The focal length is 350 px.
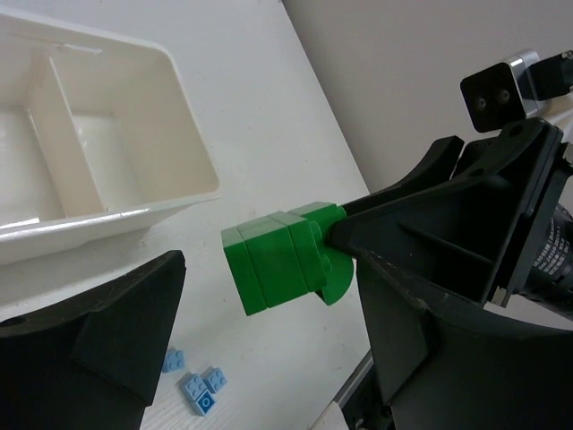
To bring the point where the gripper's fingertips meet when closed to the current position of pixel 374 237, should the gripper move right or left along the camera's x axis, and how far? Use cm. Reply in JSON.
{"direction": "right", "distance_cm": 4.7}

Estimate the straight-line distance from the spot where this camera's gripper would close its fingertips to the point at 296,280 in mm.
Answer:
14

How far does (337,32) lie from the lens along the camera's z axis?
726mm

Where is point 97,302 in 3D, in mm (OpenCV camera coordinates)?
(-49, 21, 88)

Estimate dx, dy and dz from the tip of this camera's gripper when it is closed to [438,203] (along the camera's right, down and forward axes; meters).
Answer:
(0.081, -0.024, 0.025)

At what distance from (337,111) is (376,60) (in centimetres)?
12.7

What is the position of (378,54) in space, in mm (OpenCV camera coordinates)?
(178, -328, 689)

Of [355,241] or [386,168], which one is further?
[386,168]

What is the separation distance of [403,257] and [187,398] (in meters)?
0.236

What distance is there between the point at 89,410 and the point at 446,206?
166mm

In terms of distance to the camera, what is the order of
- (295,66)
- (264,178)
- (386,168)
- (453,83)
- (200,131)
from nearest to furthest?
(200,131) → (264,178) → (453,83) → (295,66) → (386,168)

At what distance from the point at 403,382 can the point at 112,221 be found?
0.620 ft

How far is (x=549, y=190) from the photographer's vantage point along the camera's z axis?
6.97 inches

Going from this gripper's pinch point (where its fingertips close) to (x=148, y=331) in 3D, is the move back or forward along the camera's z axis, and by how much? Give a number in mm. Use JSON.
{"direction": "back", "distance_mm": 40}

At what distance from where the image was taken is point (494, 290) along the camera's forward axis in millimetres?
176

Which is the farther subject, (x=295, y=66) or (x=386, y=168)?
(x=386, y=168)

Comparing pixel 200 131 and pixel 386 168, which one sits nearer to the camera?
pixel 200 131

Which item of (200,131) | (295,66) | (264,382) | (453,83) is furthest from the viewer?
(295,66)

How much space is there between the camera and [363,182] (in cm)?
72.6

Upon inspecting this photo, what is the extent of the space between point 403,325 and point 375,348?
0.030 meters

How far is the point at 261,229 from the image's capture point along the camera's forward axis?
0.521 ft

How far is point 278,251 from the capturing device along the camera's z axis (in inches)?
5.91

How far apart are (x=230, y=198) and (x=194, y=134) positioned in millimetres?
138

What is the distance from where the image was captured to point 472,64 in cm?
60.4

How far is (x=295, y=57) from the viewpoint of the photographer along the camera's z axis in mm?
687

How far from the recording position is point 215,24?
52.5cm

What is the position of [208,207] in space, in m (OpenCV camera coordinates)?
(-0.090, -0.014, 0.394)
